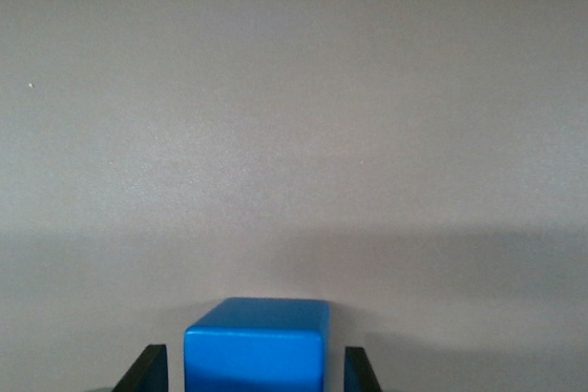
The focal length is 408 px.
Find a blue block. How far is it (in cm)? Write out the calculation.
Position in the image: (255, 379)
Opposite edges: (184, 380), (324, 385)
Apparent size = √((324 - 184)² + (385 - 380)²) = 140 px
True size ≈ 4.8 cm
Distance = focal length × true size / apparent size = 408 × 4.8 / 140 = 14.0 cm
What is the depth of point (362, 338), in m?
0.18
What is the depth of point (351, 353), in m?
0.14
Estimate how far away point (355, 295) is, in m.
0.18
